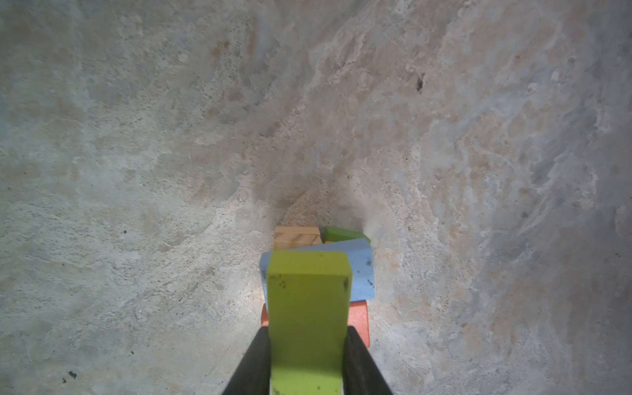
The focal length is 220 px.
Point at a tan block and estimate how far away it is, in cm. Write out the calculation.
Pixel: (296, 237)
Opposite edges: (273, 238), (320, 233)
Span in pixels = sqrt((320 - 273)^2 + (238 - 233)^2) = 47 px
Physical span ≈ 3.1 cm
Depth = focal length * physical span / span in pixels = 220 * 3.1 / 47 = 14.5 cm
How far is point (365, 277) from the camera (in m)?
0.120
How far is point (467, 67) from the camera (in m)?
0.143
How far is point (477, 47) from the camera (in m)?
0.141
